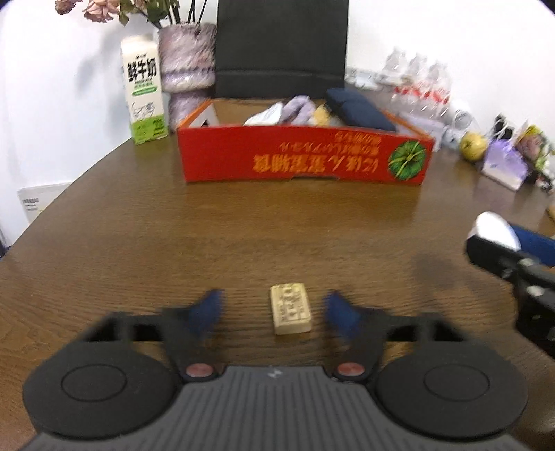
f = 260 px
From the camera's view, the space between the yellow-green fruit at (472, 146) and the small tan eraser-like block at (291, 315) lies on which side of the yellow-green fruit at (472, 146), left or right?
left
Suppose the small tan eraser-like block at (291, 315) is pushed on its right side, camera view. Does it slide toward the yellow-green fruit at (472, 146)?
no
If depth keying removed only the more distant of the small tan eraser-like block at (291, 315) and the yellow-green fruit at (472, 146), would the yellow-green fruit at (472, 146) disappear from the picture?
yes
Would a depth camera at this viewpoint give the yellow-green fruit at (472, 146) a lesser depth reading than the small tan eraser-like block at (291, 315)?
no
